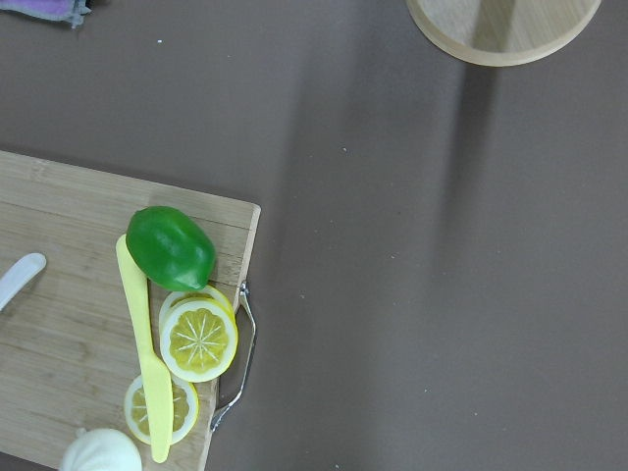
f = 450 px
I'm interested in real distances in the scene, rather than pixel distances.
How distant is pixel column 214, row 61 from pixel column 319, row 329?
233 millimeters
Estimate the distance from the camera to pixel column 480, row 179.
341 millimeters
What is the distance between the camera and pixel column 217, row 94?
371 millimeters
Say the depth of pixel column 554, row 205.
333 millimeters
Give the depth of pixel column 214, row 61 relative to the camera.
373 millimeters
